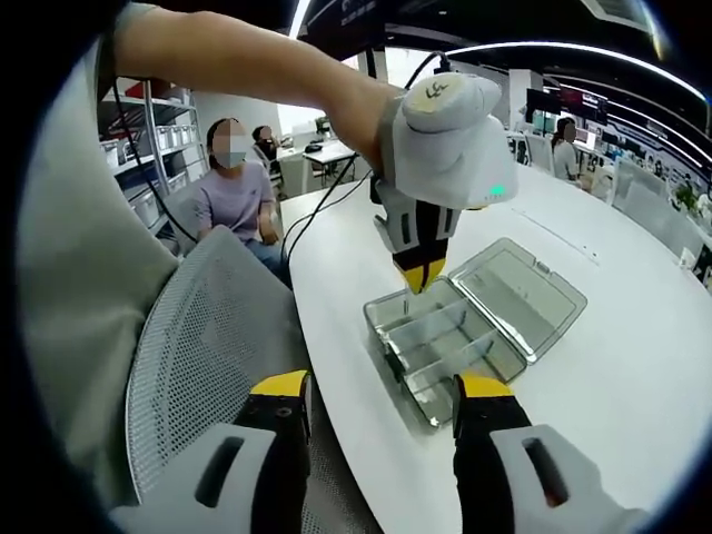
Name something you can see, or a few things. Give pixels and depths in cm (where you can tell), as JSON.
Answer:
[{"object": "grey mesh chair", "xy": [199, 334]}, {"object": "fixture box", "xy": [445, 344], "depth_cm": 26.9}, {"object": "seated person", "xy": [235, 189], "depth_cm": 94.9}]

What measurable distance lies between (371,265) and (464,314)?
194mm

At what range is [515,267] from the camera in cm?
28.2

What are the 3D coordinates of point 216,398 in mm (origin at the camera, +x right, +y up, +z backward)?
(-141, -115, -151)

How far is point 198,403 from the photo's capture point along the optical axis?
0.130m

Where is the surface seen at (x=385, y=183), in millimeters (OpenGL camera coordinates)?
(8, 62, -158)

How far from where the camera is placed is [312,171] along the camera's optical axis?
2.139 metres

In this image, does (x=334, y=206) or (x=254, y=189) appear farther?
(x=254, y=189)

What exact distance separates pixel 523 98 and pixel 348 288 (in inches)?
220.51

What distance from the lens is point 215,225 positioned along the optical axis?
92.9 cm

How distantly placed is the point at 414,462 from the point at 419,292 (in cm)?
17.6

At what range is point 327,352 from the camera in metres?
0.280

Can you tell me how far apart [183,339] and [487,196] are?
26.2 cm

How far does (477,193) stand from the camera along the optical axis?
10.7cm

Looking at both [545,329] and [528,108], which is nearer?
[545,329]

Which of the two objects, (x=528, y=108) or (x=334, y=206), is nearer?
(x=334, y=206)

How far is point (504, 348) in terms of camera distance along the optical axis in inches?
8.40

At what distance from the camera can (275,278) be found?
357mm
